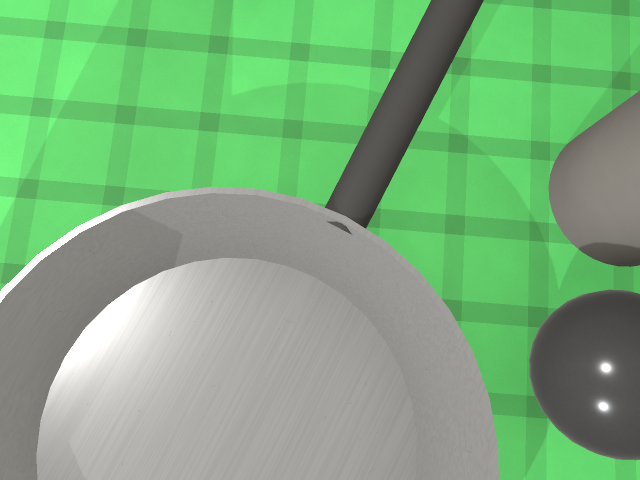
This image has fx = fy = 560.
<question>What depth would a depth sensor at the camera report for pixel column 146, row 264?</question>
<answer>about 28.2 cm</answer>
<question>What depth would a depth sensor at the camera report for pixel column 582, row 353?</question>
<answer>about 23.3 cm</answer>
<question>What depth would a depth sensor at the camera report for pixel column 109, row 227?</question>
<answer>about 25.6 cm</answer>
